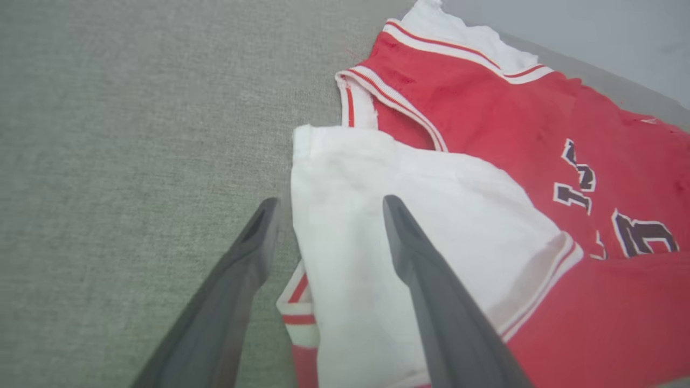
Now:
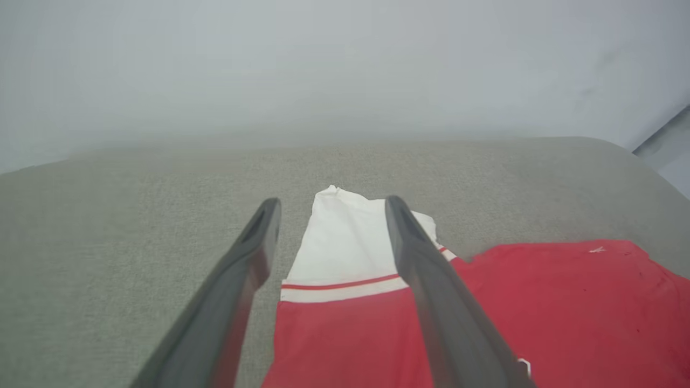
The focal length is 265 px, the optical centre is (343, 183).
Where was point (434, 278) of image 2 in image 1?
on the gripper
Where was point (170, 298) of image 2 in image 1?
[208, 68]
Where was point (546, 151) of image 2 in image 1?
[634, 82]
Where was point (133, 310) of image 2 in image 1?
[158, 67]
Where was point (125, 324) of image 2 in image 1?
[147, 78]
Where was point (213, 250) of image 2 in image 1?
[266, 38]
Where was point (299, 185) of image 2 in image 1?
[373, 14]
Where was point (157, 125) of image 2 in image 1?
out of view
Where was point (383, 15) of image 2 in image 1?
out of view
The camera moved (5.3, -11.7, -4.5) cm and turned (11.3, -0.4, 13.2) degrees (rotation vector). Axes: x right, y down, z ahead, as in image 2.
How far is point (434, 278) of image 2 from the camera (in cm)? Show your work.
Same point in image 1: it moves with the camera, so can't triangulate
Depth by eye ≈ 6.8 cm
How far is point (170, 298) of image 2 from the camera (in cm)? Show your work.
Same point in image 1: (208, 68)
Lens distortion: small
Without the rotation = (208, 68) rotated by (-11.3, 0.4, -13.2) degrees = (201, 157)
Parallax in y = 157 − 298 = -141 px
Pixels from centre = 157 − 183 = -26 px
Depth = (focal length × move down − pixels from centre × move ahead) / parallax = (265 × (-11.7) − (-26) × (-4.5)) / (-141) = (-3100.5 − 117) / (-141) = -3217.5 / (-141) = 22.8 cm
